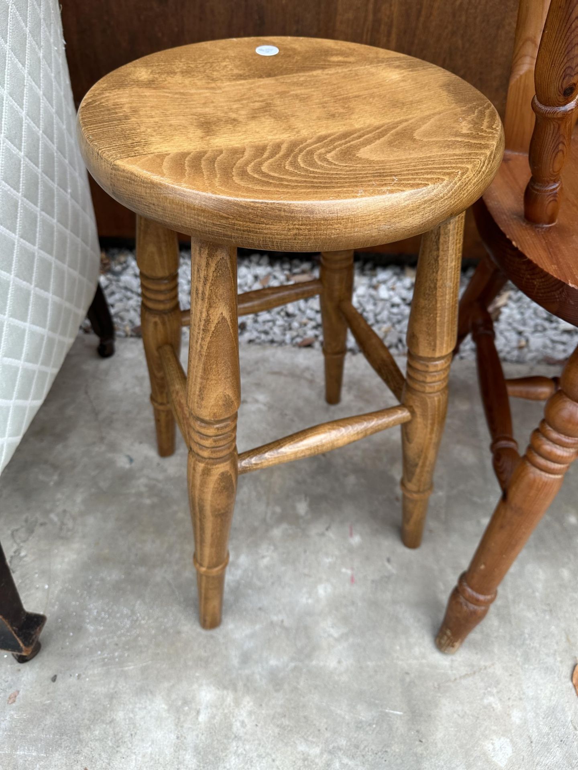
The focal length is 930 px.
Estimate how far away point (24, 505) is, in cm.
118.6
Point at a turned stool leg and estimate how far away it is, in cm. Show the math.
Location: (211, 418)
Opposite edges: (211, 627), (214, 246)
Apparent size = √((214 - 211)² + (627 - 246)²) = 381 px
Physical size ≈ 36.0 cm
Distance = focal length × physical size / apparent size = 930 × 36.0 / 381 = 87.9 cm
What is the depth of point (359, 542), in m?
1.164
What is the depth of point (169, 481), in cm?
123.5
